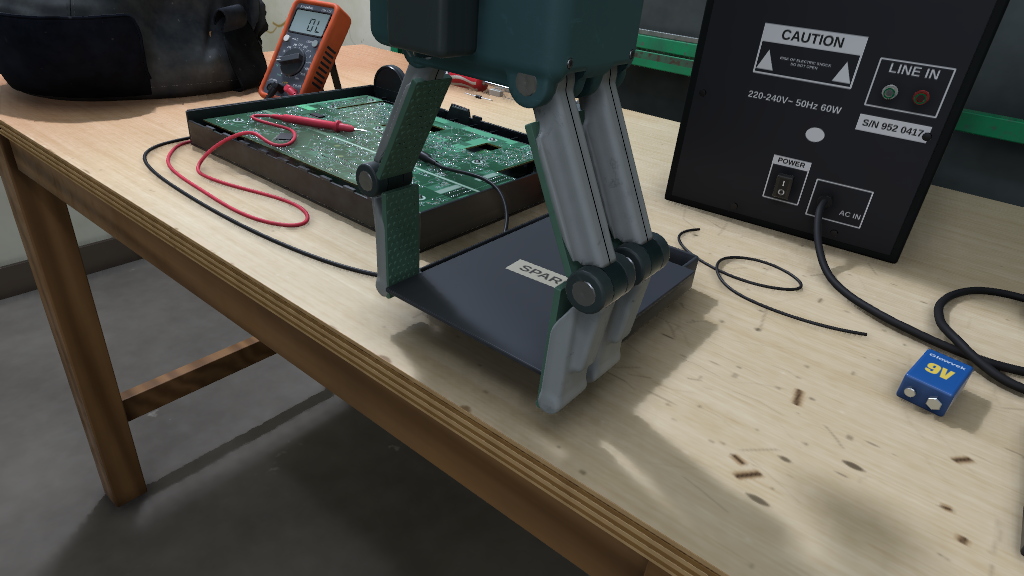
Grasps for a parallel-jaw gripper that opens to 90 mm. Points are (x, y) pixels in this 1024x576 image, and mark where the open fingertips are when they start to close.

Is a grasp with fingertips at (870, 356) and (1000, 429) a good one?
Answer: Yes

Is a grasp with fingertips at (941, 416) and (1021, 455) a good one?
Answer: No

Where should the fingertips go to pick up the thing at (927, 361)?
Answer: [[889, 369], [976, 410]]

